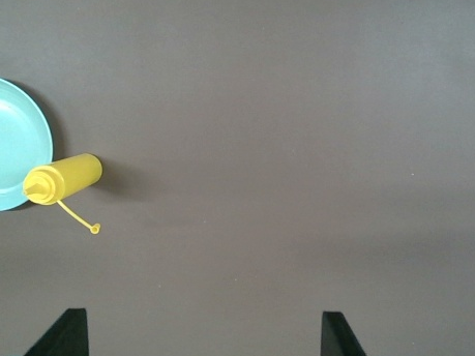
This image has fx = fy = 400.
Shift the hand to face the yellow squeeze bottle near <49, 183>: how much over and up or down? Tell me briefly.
197 mm left and 16 mm up, then it's aligned.
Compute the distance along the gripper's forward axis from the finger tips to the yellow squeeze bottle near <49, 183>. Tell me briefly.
The yellow squeeze bottle near <49, 183> is 295 mm ahead.
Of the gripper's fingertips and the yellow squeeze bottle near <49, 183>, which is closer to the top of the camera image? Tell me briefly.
The yellow squeeze bottle near <49, 183> is nearer the top of the camera image than the gripper's fingertips.
